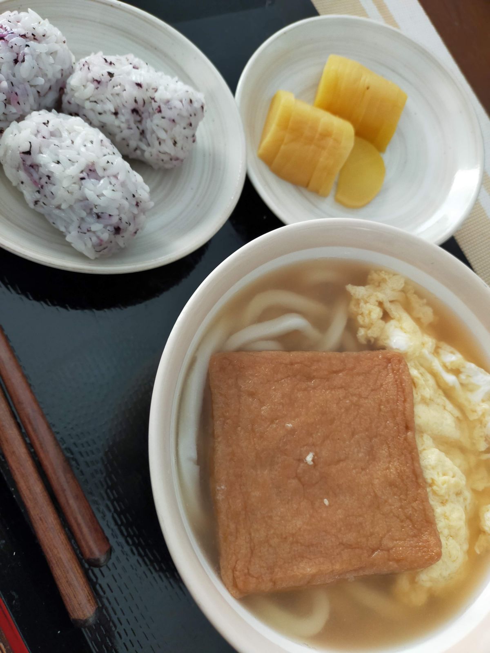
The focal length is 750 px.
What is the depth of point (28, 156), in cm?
31.0
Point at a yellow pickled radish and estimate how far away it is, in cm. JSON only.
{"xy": [361, 99], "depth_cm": 38.7}
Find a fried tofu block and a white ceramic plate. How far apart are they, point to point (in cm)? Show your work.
Fried tofu block: at (317, 469), depth ≈ 29.1 cm
White ceramic plate: at (414, 145), depth ≈ 41.1 cm
Difference in the image plane ≈ 16.8 cm
Depth difference = 41.1 - 29.1 = 12.0 cm
Distance = √(difference in the image plane² + depth difference²) = √(16.8² + 12.0²) = 20.6 cm
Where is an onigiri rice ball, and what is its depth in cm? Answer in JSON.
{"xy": [136, 107], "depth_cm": 34.0}
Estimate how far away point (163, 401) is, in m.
0.269
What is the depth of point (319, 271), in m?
0.327
